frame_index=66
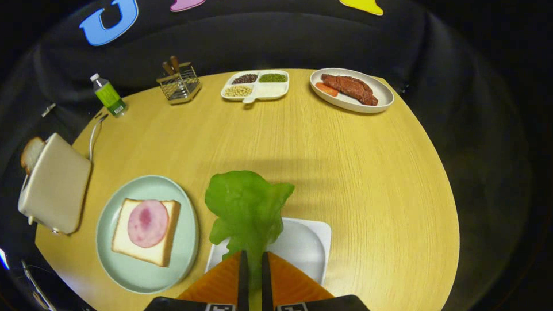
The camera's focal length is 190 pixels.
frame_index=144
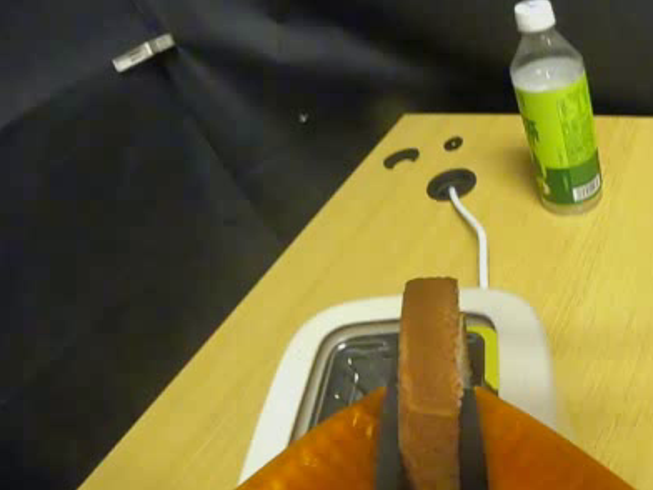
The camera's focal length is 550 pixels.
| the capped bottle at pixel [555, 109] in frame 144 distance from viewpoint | 16.2 inches |
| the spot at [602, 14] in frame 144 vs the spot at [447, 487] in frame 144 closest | the spot at [447, 487] in frame 144 |
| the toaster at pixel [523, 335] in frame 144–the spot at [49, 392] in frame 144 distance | 31.4 inches |
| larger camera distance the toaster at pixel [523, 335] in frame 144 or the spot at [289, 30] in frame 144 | the spot at [289, 30] in frame 144 |
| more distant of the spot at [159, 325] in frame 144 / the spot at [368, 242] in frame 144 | the spot at [159, 325] in frame 144 |
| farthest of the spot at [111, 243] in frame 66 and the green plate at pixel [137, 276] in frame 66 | the spot at [111, 243] in frame 66 |
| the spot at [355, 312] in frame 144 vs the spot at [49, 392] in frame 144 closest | the spot at [355, 312] in frame 144 |
